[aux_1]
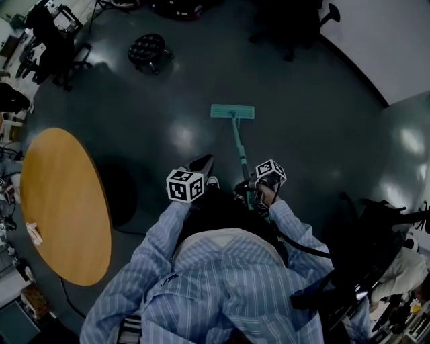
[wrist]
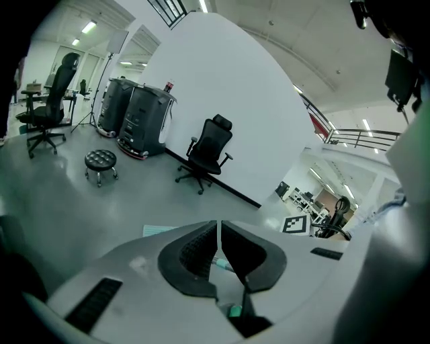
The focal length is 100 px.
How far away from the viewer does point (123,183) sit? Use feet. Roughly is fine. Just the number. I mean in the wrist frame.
3

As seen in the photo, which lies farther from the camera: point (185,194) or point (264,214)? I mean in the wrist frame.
point (264,214)

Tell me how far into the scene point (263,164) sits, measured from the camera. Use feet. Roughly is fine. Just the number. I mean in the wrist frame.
6

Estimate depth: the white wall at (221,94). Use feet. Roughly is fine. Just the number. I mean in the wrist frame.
5

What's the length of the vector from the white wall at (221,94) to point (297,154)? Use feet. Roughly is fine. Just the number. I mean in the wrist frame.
6

